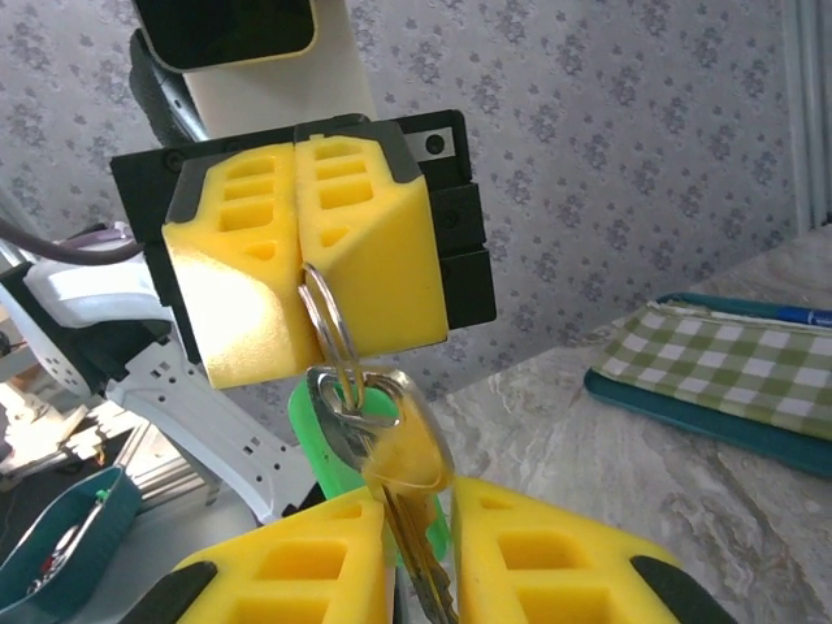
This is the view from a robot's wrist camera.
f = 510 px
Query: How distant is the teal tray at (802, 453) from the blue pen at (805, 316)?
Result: Roughly 20 centimeters
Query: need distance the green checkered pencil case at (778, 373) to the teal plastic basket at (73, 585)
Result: Roughly 91 centimeters
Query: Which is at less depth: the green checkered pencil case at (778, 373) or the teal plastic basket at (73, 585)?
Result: The green checkered pencil case
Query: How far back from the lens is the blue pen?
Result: Roughly 57 centimeters
